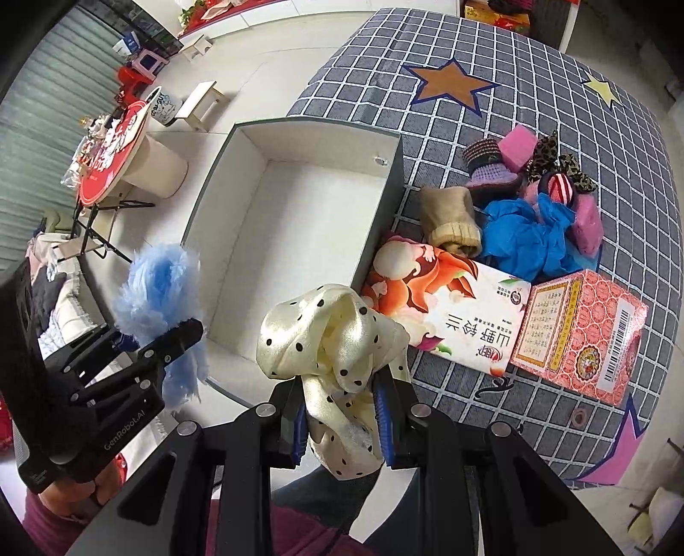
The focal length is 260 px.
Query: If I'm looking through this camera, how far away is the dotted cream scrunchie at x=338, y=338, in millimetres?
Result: 96mm
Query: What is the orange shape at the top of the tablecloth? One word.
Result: Star
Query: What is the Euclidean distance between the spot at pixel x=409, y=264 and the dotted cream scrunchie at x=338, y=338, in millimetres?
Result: 149mm
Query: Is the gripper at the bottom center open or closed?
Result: Partly open, holding fabric
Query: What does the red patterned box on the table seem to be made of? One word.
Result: Cardboard
